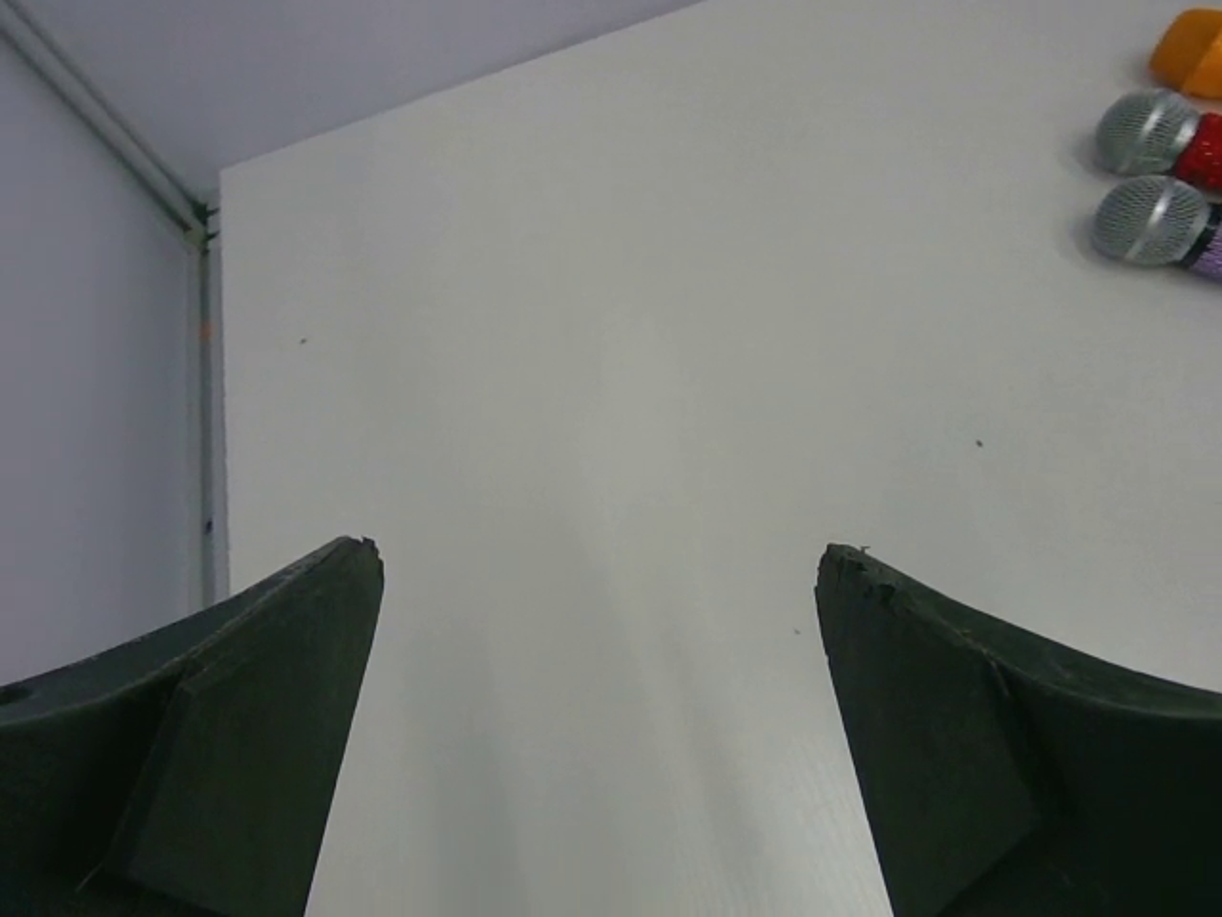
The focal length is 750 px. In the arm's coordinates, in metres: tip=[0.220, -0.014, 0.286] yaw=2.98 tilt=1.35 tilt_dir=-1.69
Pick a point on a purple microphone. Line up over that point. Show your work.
Purple microphone: at (1152, 220)
Spot straight below the gripper: (696, 732)
Error right in the image ~ 0.282 m
Error up in the image ~ 0.266 m
Image right, in the arm's axes = (cos(yaw), sin(yaw)) = (cos(2.98), sin(2.98)) = (-0.987, 0.161)
Image up, in the arm's axes = (-sin(yaw), cos(yaw)) = (-0.161, -0.987)
Move = error right * image right + error up * image up = 0.282 * (-0.987, 0.161) + 0.266 * (-0.161, -0.987) = (-0.321, -0.217) m
New position = tip + move = (0.220, -0.014) + (-0.321, -0.217) = (-0.101, -0.231) m
Distance to move = sqrt((-0.321)**2 + (-0.217)**2) = 0.387 m
Lined up before moving (within 0.02 m)? 0.387 >= 0.02, so no
